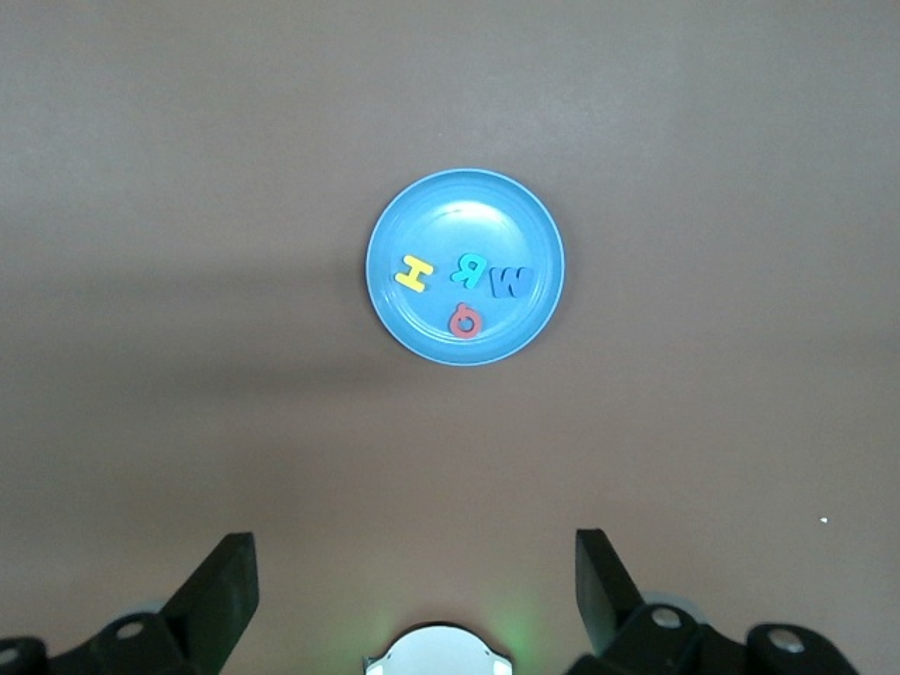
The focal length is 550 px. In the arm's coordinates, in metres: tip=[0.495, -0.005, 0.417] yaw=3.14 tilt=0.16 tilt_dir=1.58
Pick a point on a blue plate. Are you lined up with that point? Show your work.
Blue plate: pixel (464, 259)
Going straight down, the gripper lands at: (437, 289)
Gap right in the image ≈ 0.028 m
Gap up in the image ≈ 0.031 m
Image right, in the arm's axes = (cos(yaw), sin(yaw)) = (cos(3.14), sin(3.14)) = (-1.000, 0.002)
Image up, in the arm's axes = (-sin(yaw), cos(yaw)) = (-0.002, -1.000)
Move = gap right × image right + gap up × image up = 0.028 × (-1.000, 0.002) + 0.031 × (-0.002, -1.000) = (-0.028, -0.031) m
Goal = tip + move = (0.495, -0.005) + (-0.028, -0.031) = (0.467, -0.036) m
Distance to move = √((-0.028)² + (-0.031)²) = 0.042 m
Lined up (within 0.02 m)? 0.042 ≥ 0.02, so no
